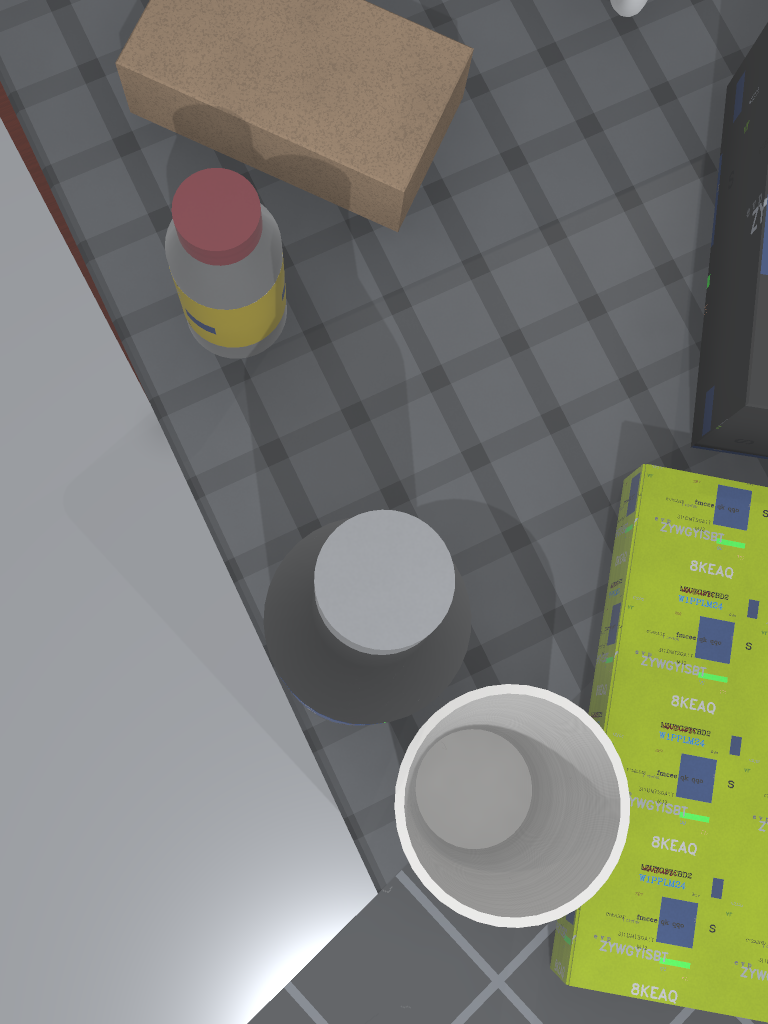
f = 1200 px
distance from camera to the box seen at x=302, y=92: 18.9 in.
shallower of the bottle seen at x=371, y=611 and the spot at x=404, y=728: The bottle seen at x=371, y=611.
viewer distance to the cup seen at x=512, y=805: 18.5 in.
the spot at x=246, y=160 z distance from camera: 20.2 in.
